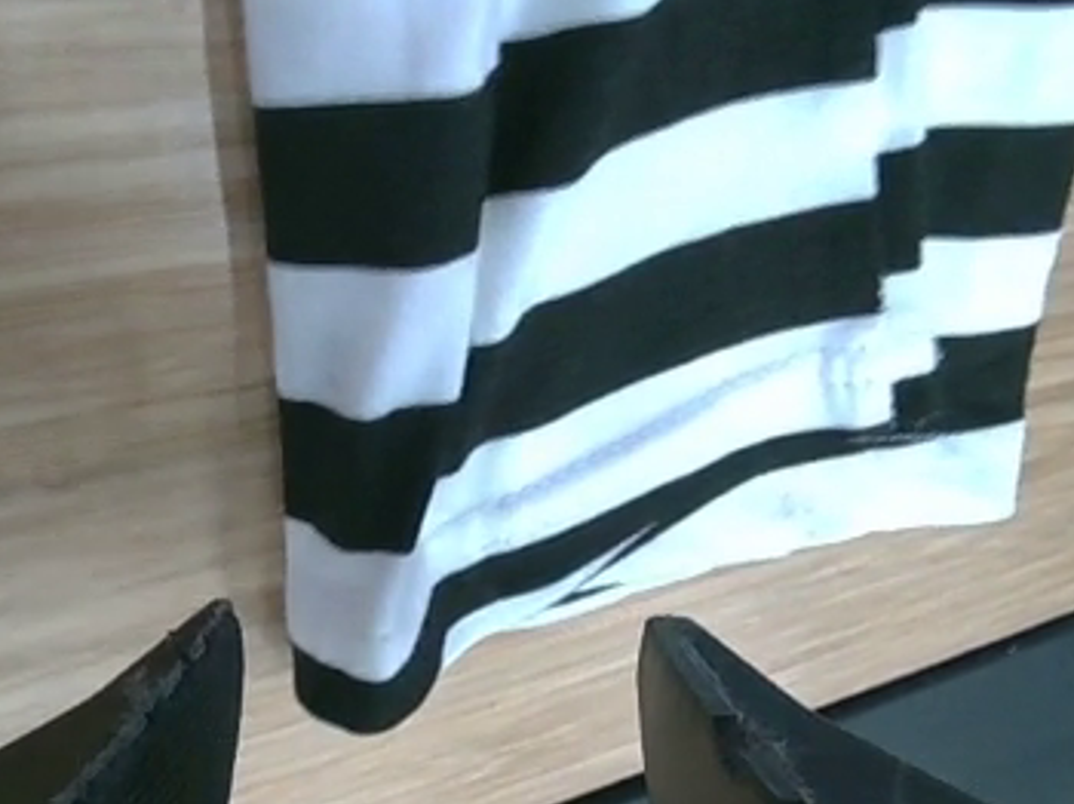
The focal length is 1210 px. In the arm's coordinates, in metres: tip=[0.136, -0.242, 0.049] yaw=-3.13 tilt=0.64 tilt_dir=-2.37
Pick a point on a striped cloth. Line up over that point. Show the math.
Striped cloth: pixel (673, 69)
Going straight down, the gripper lands at: (391, 581)
Offset right in the image ≈ 0.048 m
Offset up in the image ≈ 0.062 m
Image right, in the arm's axes = (cos(yaw), sin(yaw)) = (cos(-3.13), sin(-3.13)) = (-1.000, -0.012)
Image up, in the arm's axes = (-sin(yaw), cos(yaw)) = (0.012, -1.000)
Move = offset right × image right + offset up × image up = 0.048 × (-1.000, -0.012) + 0.062 × (0.012, -1.000) = (-0.047, -0.063) m
Goal = tip + move = (0.136, -0.242) + (-0.047, -0.063) = (0.089, -0.305) m
Length of the move = √((-0.047)² + (-0.063)²) = 0.079 m
Lined up already (within 0.02 m)? 0.079 ≥ 0.02, so no
